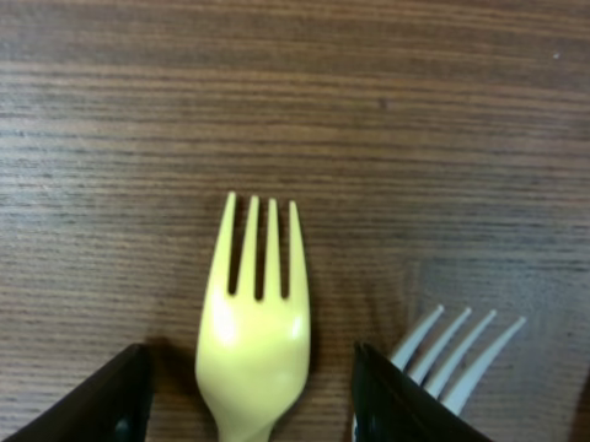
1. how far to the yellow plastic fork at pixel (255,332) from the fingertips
0.8 centimetres
